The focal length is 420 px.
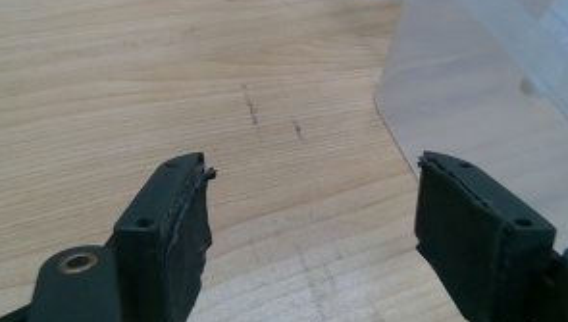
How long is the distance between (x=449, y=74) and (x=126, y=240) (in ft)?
0.487

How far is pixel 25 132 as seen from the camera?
8.27 inches

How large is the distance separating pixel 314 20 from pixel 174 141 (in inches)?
5.05

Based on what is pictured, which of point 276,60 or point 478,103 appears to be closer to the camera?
point 478,103

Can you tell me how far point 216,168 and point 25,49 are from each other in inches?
5.69

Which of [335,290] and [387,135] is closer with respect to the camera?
[335,290]

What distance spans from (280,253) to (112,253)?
0.121 meters

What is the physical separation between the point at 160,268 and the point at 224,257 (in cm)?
11.5

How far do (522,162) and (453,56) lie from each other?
49 mm

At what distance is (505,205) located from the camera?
3.06 inches

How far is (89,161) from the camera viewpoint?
0.204 metres

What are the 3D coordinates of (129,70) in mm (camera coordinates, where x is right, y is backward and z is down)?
(-89, -239, -52)

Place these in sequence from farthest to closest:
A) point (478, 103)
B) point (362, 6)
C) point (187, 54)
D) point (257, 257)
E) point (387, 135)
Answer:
point (362, 6) > point (187, 54) > point (387, 135) > point (257, 257) > point (478, 103)

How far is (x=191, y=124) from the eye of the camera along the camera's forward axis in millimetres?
220

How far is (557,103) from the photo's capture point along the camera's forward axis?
0.391ft

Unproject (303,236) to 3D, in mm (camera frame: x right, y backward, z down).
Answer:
(8, -189, 34)

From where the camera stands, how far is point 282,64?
249mm

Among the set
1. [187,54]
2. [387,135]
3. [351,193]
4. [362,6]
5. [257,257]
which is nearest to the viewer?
[257,257]

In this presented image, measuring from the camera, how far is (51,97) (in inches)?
8.82

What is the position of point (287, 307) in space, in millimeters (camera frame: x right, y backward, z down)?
(1, -171, 60)

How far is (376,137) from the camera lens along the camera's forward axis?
0.732 feet

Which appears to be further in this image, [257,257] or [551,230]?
[257,257]

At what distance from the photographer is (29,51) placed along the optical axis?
0.242 metres
